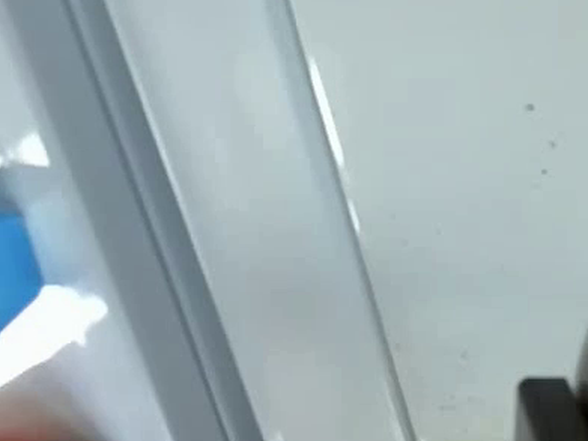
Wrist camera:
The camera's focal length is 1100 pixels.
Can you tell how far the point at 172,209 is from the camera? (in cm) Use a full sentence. From where the picture was taken, the point at 172,209 is about 53.5 cm away.
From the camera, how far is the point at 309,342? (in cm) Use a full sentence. In camera coordinates, the point at 309,342 has a depth of 47.3 cm.
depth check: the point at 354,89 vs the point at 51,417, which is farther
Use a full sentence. Seen from the camera, of the point at 354,89 and the point at 51,417 the further one is the point at 51,417.
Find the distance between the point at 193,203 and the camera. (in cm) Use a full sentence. The picture puts the point at 193,203 at a depth of 48.0 cm.
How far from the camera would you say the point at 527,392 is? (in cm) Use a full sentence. Seen from the camera, the point at 527,392 lies at a depth of 15.9 cm.
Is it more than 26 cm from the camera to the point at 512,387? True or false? True
